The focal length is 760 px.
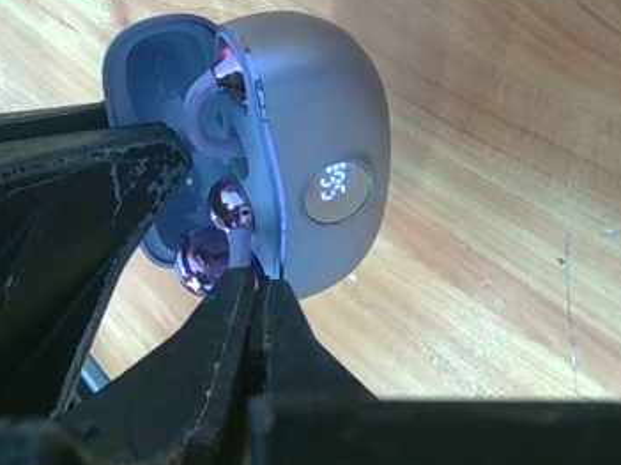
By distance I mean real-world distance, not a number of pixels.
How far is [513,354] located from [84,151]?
10.8cm

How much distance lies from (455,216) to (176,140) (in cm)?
6.7

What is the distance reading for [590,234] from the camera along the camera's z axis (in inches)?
5.88

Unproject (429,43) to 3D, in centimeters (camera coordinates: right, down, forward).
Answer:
(2.5, -4.1, 16.2)

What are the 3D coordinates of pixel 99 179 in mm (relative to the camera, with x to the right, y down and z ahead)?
(-40, -10, 141)

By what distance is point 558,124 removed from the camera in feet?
0.476

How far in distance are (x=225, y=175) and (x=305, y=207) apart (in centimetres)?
1.9

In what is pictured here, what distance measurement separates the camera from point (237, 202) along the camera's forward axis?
0.506ft

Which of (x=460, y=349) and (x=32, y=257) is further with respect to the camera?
(x=460, y=349)

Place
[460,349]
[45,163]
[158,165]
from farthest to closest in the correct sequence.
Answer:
[460,349] > [158,165] > [45,163]

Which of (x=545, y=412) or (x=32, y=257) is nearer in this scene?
(x=545, y=412)

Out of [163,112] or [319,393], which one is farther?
[163,112]

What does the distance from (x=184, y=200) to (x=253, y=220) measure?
0.063ft

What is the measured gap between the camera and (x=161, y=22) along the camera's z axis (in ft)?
0.481

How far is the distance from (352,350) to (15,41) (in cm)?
26.4

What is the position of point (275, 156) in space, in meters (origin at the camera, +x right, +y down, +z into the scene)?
(-0.007, -0.014, 0.141)

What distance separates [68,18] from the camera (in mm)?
320

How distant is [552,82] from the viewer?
0.467 ft

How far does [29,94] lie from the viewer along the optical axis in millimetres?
404

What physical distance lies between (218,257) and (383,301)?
0.219 feet

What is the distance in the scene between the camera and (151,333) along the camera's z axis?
0.389 metres

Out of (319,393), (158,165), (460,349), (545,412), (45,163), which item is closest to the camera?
(545,412)

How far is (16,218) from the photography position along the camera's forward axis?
0.129 m
